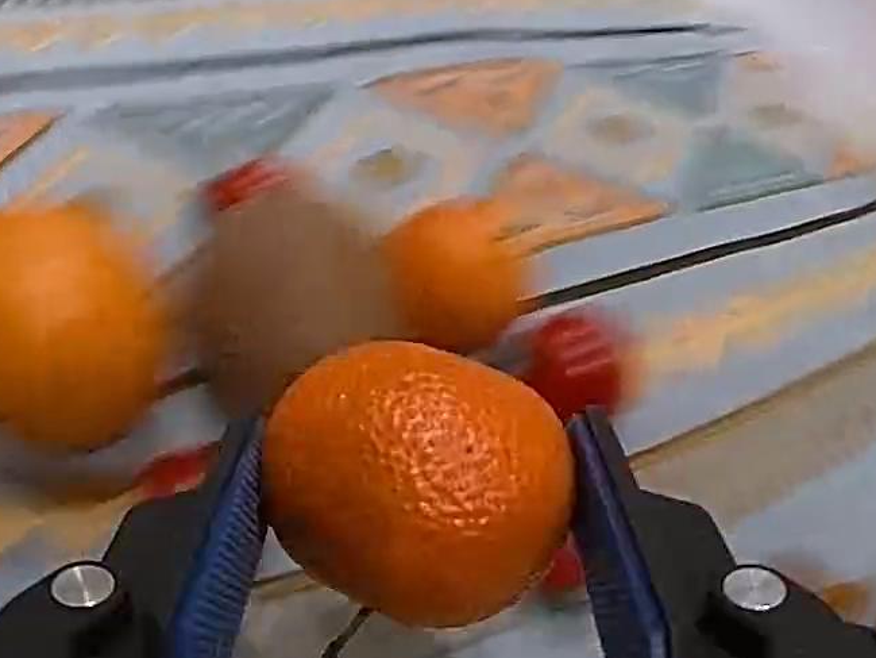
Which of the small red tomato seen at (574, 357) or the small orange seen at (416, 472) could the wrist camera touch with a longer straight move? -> The small red tomato
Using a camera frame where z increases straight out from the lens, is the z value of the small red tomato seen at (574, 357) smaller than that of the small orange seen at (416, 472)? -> No
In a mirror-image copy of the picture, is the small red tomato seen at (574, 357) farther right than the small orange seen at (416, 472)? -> No
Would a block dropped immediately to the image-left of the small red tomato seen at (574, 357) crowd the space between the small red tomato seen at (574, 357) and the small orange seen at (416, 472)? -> Yes
